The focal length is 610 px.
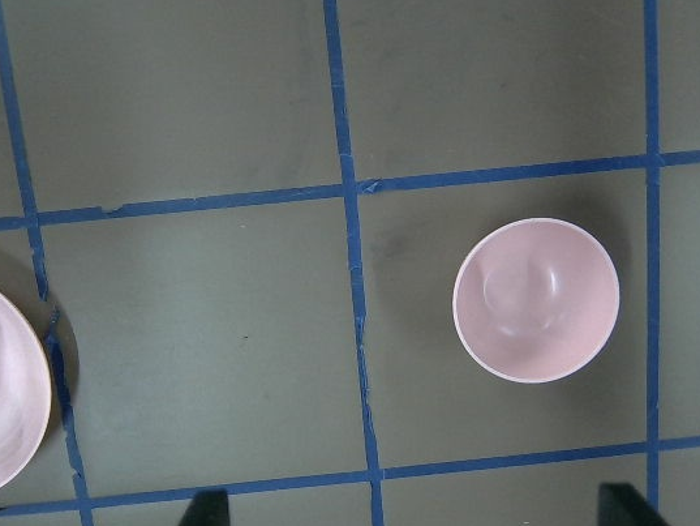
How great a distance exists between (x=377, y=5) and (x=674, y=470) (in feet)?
1.48

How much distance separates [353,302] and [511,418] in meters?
0.17

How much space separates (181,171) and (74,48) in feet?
0.38

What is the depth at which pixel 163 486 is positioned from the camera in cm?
50.3

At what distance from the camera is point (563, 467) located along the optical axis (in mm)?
505

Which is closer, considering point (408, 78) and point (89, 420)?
point (408, 78)

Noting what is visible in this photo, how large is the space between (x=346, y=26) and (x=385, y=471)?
35.4 cm

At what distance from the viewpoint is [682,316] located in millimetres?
486

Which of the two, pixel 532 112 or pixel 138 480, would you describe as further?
pixel 138 480

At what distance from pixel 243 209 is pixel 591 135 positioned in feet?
0.90

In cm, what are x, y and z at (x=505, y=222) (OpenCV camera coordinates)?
(12.2, -3.2, 47.4)

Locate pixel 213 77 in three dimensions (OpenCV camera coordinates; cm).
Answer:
(-10.1, -13.7, 45.5)

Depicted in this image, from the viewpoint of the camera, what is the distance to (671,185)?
0.47 m

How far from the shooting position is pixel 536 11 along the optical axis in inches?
17.72

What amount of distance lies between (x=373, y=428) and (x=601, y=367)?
7.69 inches

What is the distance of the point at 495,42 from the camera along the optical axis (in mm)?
453

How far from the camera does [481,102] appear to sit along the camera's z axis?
0.46 metres

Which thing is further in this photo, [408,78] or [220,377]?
[220,377]

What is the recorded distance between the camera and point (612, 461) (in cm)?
50.4

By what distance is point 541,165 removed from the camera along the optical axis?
46.8 centimetres

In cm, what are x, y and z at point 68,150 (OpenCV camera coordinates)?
(-21.1, -8.4, 46.2)
